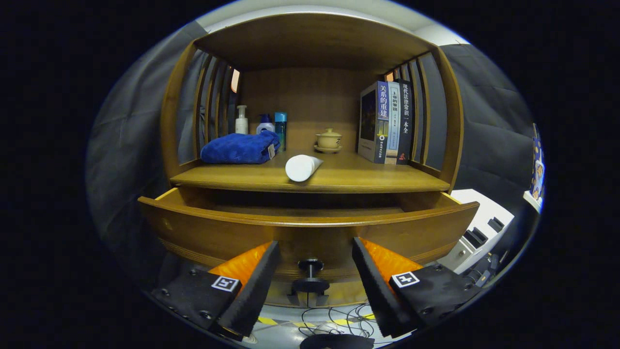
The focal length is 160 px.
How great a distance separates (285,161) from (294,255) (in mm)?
295

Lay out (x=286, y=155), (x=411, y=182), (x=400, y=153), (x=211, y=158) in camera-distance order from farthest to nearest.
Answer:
(x=286, y=155)
(x=400, y=153)
(x=211, y=158)
(x=411, y=182)

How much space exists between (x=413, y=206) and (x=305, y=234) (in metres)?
0.343

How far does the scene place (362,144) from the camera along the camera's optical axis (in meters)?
0.517

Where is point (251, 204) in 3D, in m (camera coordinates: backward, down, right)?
(-0.409, 0.075, -0.173)

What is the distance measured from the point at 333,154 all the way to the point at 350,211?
0.224 meters

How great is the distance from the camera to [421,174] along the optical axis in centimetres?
31.5

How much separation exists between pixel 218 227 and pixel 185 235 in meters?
0.074

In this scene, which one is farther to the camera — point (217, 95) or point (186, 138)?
point (217, 95)

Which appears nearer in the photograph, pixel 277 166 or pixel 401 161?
pixel 277 166

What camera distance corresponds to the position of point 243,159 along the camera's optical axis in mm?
343

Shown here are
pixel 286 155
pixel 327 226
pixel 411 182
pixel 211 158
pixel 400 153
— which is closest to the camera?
pixel 327 226

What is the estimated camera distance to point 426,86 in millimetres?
268

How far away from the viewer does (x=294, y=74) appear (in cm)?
49.9

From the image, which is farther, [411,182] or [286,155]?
[286,155]

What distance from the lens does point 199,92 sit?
26.7 centimetres

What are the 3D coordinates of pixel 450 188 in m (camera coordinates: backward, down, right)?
(-0.242, 0.019, 0.287)

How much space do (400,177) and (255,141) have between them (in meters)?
0.351

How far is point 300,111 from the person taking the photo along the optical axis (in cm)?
55.9

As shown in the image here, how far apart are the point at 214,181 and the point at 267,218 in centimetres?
17.0

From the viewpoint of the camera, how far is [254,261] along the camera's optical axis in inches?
4.02

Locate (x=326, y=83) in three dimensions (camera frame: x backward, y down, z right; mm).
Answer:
(-517, -444, 46)

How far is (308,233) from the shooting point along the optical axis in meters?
0.138
